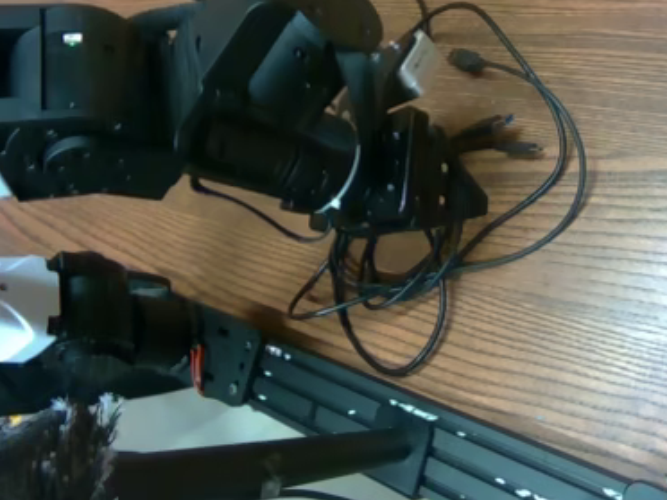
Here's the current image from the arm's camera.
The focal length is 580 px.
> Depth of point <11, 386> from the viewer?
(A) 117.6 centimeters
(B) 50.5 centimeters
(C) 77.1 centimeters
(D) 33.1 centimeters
(A)
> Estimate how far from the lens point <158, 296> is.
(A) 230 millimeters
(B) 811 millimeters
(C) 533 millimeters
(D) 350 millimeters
(C)
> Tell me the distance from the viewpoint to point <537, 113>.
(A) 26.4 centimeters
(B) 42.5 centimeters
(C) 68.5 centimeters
(B)
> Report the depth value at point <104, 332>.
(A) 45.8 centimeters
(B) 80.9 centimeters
(A)
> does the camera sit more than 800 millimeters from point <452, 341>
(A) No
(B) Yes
(A)
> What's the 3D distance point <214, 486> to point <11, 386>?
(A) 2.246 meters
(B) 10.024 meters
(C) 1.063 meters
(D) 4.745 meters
(C)
